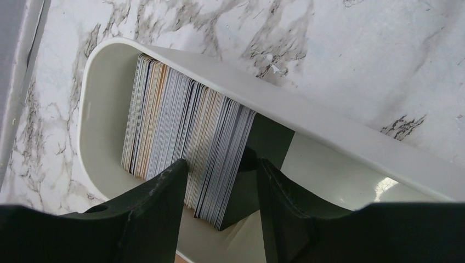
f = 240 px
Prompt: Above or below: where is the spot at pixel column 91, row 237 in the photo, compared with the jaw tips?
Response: below

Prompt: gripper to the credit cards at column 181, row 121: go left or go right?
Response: left

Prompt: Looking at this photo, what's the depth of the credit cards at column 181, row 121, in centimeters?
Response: about 14.6 cm

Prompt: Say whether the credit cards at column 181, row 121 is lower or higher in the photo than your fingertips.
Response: higher

